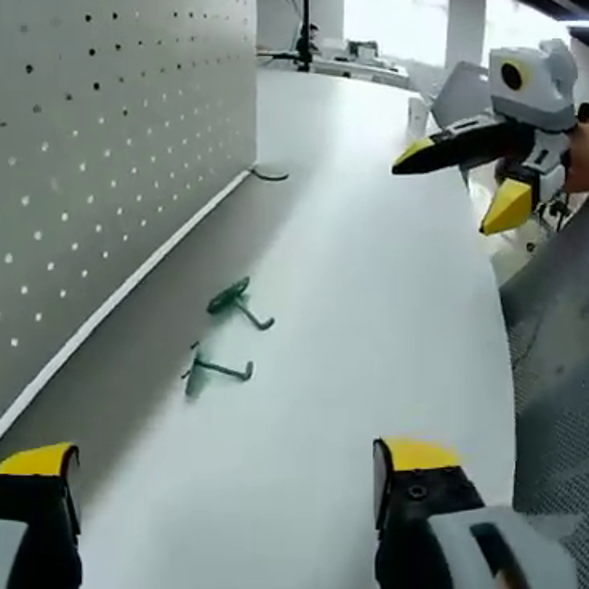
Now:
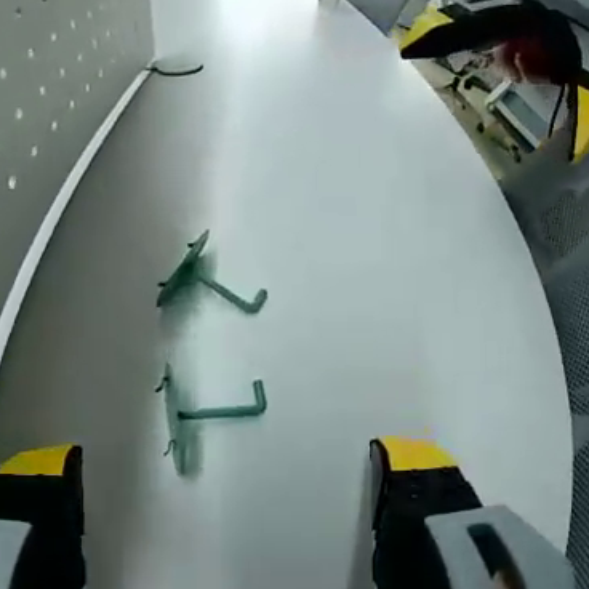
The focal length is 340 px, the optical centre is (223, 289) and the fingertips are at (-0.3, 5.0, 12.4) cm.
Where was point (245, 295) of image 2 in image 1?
[260, 318]
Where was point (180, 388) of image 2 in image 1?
[203, 353]
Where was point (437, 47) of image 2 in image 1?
[423, 166]
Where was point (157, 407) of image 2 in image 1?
[187, 358]
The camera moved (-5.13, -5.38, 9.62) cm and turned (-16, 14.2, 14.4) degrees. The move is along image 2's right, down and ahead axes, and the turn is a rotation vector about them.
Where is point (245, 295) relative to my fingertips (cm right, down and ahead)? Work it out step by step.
Match in image 1: (260, 318)
Lens distortion: small
Without the rotation = (260, 318) rotated by (16, -14.2, -14.4) degrees = (170, 223)
Shift in x = 170 − 245 = -75 px
Pixels from centre = 170 − 223 = -53 px
Depth = (focal length × move right − pixels from centre × move ahead) / shift = (340 × (-5.13) − (-53) × 9.62) / (-75) = (-1744.2 − (-509.86)) / (-75) = -1234.34 / (-75) = 16.5 cm
Right of the camera = (x − centre x) × depth / focal length = (245 − 223) × 16.5 / 340 = 1.1 cm
Down from the camera = (y − centre y) × depth / focal length = (295 − 289) × 16.5 / 340 = 0.3 cm
From the fingertips = (right, down, depth) − fingertips = (1.1, 0.3, 16.5) − (-0.3, 5.0, 12.4) = (1.4, -4.7, 4.1) cm
Would closing now pinch that exact spot? no
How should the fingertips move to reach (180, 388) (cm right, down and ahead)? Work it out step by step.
Match in image 1: (203, 353)
Lens distortion: small
Without the rotation = (203, 353) rotated by (16, -14.2, -14.4) degrees = (122, 272)
Shift in y = 272 − 388 = -116 px
Pixels from centre = 272 − 289 = -17 px
Depth = (focal length × move down − pixels from centre × move ahead) / shift = (340 × (-5.38) − (-17) × 9.62) / (-116) = (-1829.2 − (-163.54)) / (-116) = -1665.66 / (-116) = 14.4 cm
Right of the camera = (x − centre x) × depth / focal length = (180 − 223) × 14.4 / 340 = -1.8 cm
Down from the camera = (y − centre y) × depth / focal length = (388 − 289) × 14.4 / 340 = 4.2 cm
From the fingertips = (right, down, depth) − fingertips = (-1.8, 4.2, 14.4) − (-0.3, 5.0, 12.4) = (-1.5, -0.8, 2.0) cm
Would closing now pinch that exact spot? no
